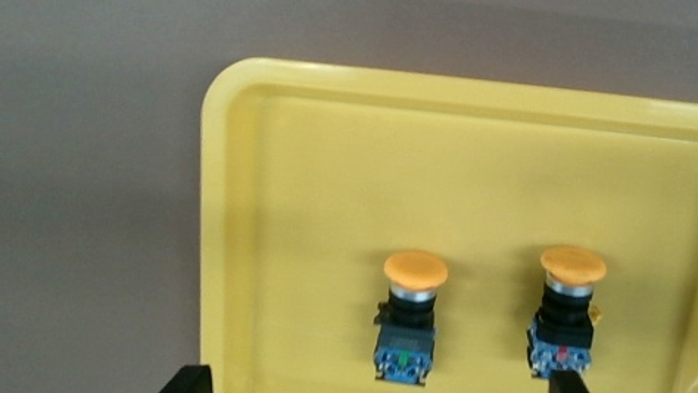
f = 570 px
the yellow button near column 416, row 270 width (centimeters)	3.7
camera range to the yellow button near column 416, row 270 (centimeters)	34.2
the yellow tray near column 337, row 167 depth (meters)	0.353
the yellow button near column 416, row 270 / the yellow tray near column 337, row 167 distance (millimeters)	79
